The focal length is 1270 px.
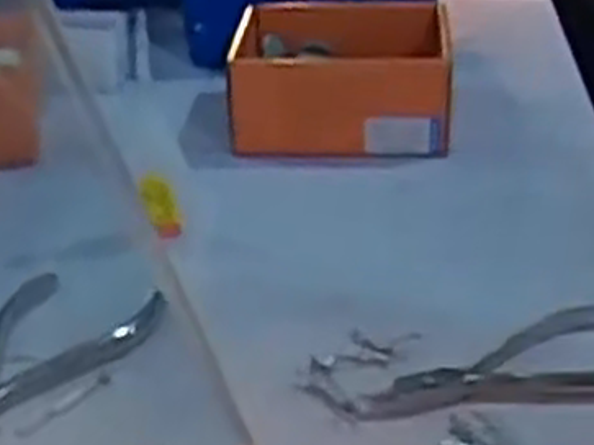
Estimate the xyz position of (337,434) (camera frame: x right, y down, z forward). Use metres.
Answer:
(0.014, 0.074, 0.439)

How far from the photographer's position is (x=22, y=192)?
2.084ft

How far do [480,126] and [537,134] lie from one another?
3.5 cm

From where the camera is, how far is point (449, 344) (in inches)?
19.00

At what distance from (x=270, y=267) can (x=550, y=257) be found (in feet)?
0.406

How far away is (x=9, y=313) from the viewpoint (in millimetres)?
504

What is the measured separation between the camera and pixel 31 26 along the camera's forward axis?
30.14 inches

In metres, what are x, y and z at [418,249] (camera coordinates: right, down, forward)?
(0.055, 0.012, 0.576)

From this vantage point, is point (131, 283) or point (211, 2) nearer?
point (131, 283)

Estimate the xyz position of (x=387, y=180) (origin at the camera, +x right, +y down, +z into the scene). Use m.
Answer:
(0.047, -0.022, 0.664)

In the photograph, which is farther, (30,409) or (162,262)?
(162,262)

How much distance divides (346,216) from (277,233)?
42mm

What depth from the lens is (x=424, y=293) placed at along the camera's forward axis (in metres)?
0.525

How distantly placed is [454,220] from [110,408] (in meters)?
0.226

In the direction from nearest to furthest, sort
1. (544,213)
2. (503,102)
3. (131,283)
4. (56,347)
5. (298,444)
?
(298,444), (56,347), (131,283), (544,213), (503,102)

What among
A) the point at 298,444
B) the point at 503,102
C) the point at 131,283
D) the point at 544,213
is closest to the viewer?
the point at 298,444

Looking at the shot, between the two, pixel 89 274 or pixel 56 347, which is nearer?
pixel 56 347

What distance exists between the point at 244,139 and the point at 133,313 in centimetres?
22.1

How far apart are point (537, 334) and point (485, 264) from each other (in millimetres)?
69

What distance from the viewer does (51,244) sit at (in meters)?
0.586

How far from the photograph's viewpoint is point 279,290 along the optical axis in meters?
0.543

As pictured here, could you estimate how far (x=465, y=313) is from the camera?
20.10 inches

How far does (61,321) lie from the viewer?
1.651ft
